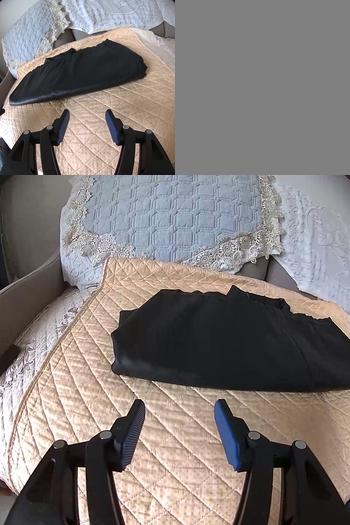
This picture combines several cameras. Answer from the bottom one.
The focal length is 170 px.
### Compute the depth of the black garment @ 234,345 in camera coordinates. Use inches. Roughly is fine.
10 in

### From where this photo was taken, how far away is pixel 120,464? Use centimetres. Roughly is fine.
6 cm

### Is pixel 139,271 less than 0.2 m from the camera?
no

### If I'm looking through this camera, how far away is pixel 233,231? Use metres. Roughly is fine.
0.37 m

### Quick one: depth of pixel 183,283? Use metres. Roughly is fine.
0.44 m

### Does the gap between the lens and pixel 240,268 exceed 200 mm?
yes

